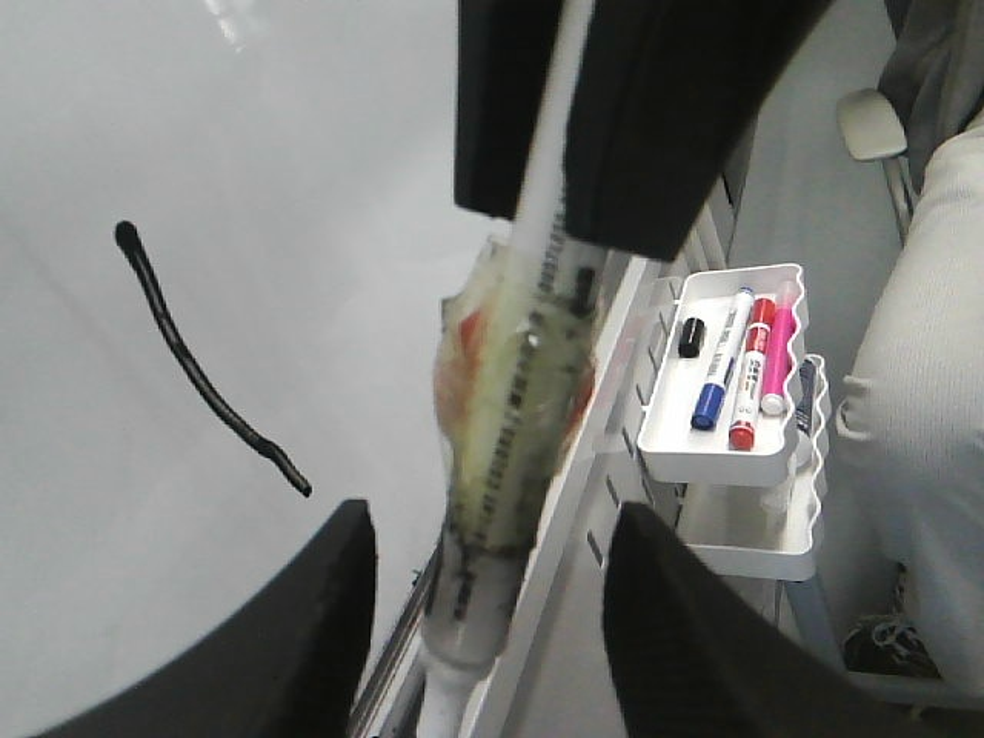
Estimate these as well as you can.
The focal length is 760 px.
Q: Which is closer to the gripper's fingertips, the white tray located at (678, 452) or the blue-ended marker?
[A] the white tray
[B] the blue-ended marker
A: [A]
